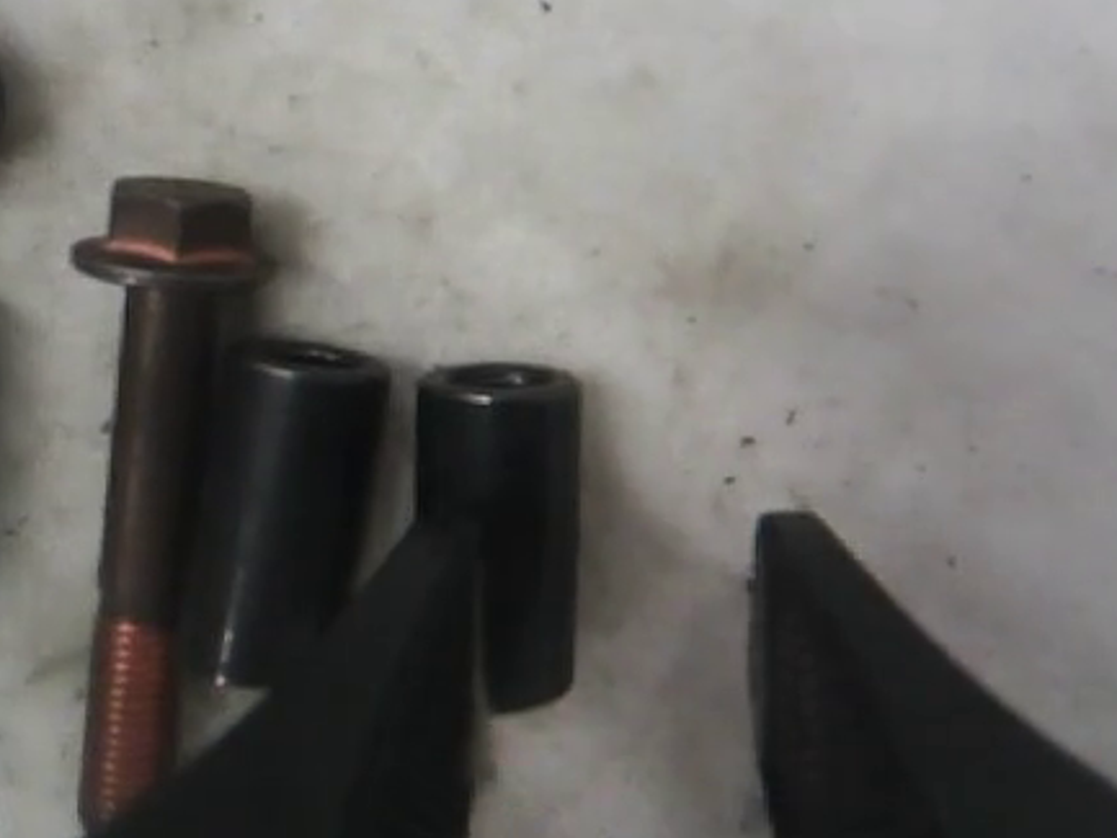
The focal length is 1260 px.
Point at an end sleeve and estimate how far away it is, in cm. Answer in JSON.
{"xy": [501, 529], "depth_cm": 12.9}
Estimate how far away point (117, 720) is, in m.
0.14
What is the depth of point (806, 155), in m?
0.14
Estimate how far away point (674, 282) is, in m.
0.14
